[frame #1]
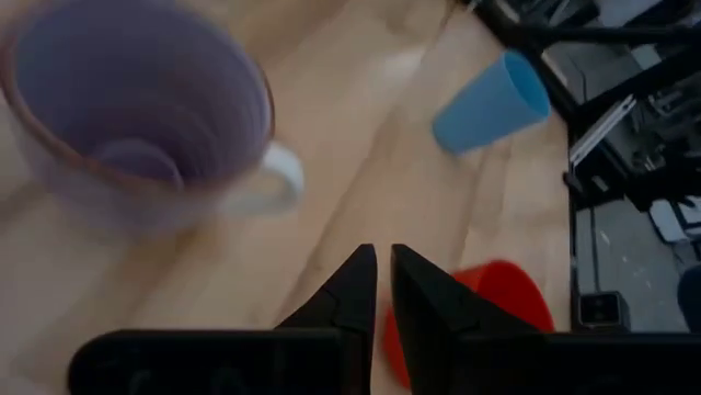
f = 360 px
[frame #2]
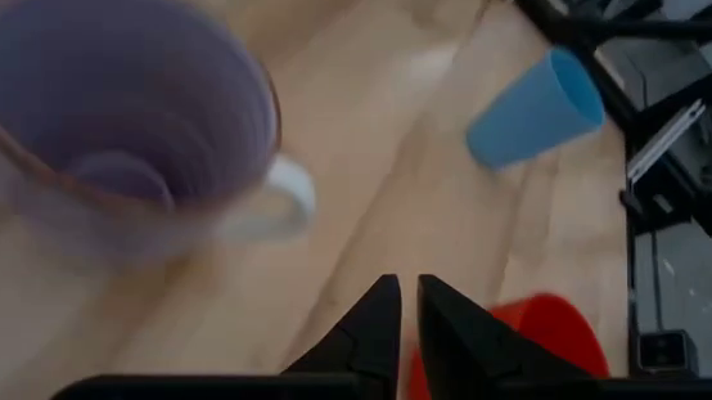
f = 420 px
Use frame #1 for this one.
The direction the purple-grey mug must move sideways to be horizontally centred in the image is right.
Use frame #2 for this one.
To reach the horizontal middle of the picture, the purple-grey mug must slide right.
